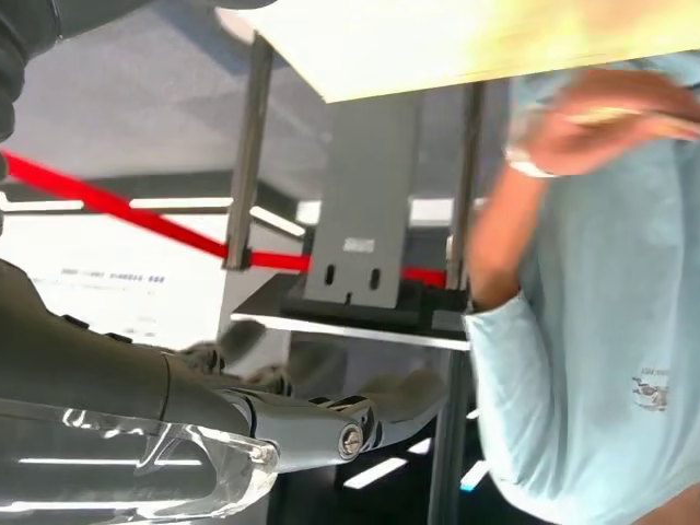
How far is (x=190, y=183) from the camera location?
9.203 ft

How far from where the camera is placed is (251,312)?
0.998m

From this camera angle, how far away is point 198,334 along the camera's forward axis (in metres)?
2.615

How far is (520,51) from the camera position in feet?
1.561

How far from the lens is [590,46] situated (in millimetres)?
464

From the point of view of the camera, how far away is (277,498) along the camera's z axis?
3076mm

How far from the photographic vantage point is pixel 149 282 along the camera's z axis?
8.862 ft

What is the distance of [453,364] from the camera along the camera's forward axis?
2.714 metres

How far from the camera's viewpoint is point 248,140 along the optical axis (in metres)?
1.366
